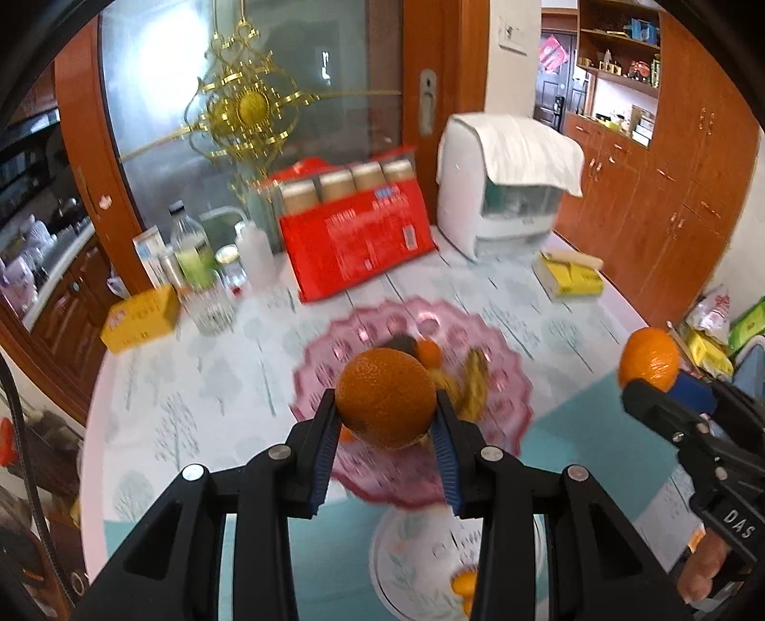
If a box is put right beside the red package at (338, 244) on its left-hand side in the picture, is it horizontally closer to the bottle at (190, 240) than the red package is?
yes

If the true camera distance of the small orange fruit at (383, 391) were mistakenly recorded as the distance of the red package, would the recorded value for the red package be too low or too high?
too low

Sharing only one half of the picture, left or right, which half would mostly show the yellow box at (144, 317)?
left

If each object's y is its pixel distance from the top edge of the image, which is farther from zero, the small orange fruit at (383, 391) or the red package?
the small orange fruit

When the small orange fruit at (383, 391) is spotted after the bottle at (190, 240) during a straight side-to-side glance across the photo, toward which side, right or left, is the glance moving?
right

Were the photo reflected across its vertical midline, where would the yellow box at (144, 317) end up, right or left?
right

